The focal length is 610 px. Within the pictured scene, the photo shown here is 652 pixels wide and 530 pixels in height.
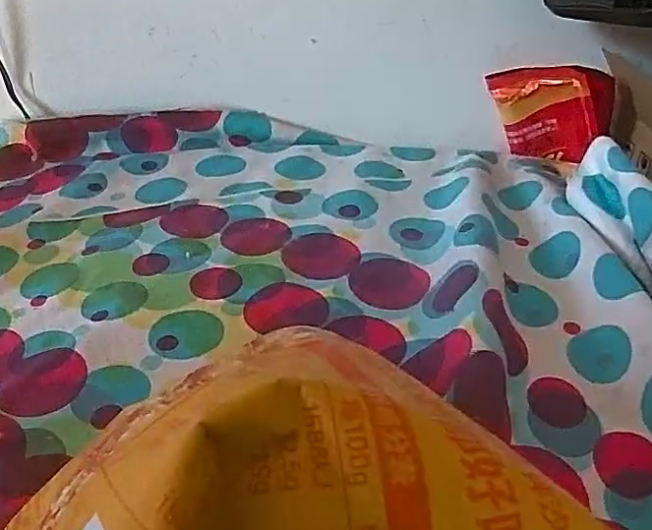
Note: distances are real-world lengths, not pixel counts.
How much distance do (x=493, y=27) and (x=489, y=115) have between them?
50 millimetres

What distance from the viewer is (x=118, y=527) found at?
0.058 m

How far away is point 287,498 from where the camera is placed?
2.46 inches

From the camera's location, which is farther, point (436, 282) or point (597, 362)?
point (436, 282)

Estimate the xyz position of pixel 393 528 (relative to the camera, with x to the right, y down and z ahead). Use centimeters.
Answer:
(0.8, 2.8, 6.2)

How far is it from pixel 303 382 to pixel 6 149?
0.295 m

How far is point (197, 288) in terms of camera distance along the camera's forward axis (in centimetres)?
21.1

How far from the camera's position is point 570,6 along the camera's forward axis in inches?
9.75

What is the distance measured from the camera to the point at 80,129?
304mm

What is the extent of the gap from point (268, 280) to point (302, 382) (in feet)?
0.482

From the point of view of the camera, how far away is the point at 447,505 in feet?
0.211

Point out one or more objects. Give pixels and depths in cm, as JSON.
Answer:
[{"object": "red packet", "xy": [547, 112], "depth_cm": 30.5}, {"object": "puffy yellow snack bag", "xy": [313, 514], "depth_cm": 6.2}]

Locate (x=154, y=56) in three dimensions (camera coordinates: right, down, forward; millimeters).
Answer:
(-79, -110, 291)

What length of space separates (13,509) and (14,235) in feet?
0.485

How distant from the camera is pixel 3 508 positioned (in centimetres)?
13.1

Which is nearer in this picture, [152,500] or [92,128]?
[152,500]

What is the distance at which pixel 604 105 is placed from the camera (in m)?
0.284

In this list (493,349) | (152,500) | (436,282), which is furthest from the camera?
(436,282)
